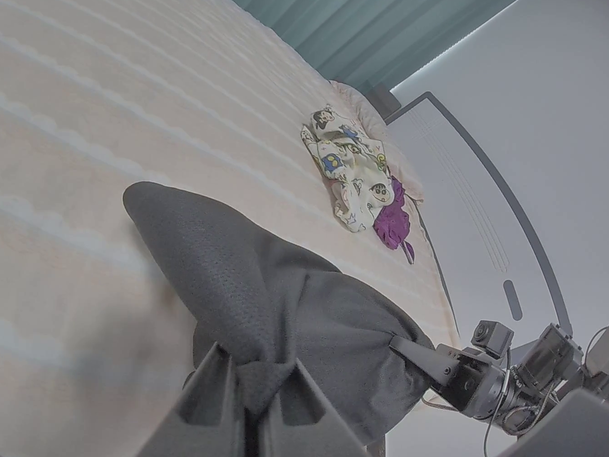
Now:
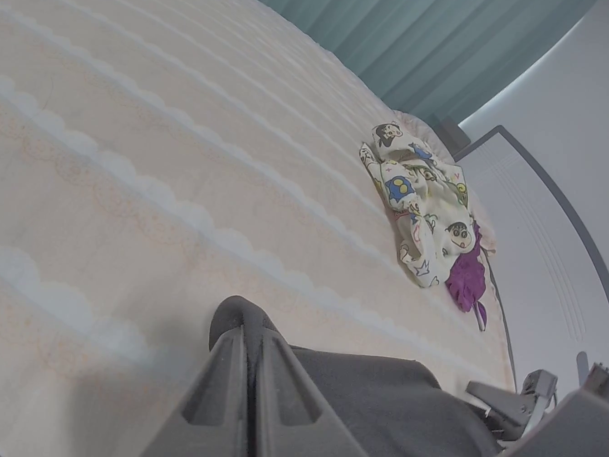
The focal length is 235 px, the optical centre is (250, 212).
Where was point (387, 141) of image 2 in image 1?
[322, 125]
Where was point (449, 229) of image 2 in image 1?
[372, 188]
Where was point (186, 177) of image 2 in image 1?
[198, 179]
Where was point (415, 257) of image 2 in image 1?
[344, 212]
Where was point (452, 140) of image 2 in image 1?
[383, 105]
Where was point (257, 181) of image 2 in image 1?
[237, 173]
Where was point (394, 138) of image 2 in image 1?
[327, 122]
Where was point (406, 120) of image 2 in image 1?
[341, 90]
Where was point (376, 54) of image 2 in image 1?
[314, 27]
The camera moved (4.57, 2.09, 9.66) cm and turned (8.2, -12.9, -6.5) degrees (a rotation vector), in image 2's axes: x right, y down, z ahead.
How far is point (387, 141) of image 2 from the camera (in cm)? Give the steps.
Same point in image 1: (322, 125)
Lens distortion: too large to triangulate
Depth by eye ~ 34.7 cm
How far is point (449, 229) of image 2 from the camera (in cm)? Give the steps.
Same point in image 1: (372, 188)
Lens distortion: too large to triangulate
Depth by eye ~ 30.4 cm
